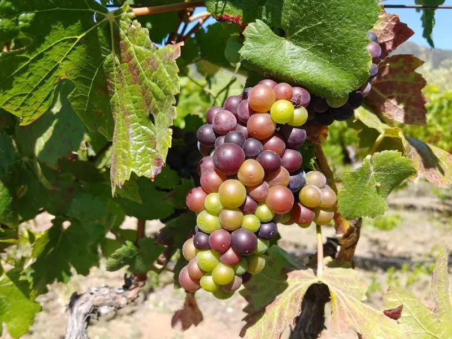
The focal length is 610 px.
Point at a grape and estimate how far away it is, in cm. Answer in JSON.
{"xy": [229, 158], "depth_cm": 26.1}
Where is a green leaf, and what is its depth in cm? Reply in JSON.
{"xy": [140, 101], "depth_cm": 27.5}
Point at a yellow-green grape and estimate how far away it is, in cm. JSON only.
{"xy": [232, 193], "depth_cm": 26.3}
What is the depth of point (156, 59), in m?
0.267
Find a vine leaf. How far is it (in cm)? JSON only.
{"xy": [373, 184], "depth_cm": 30.4}
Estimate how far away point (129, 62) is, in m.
0.277
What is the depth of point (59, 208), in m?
0.407
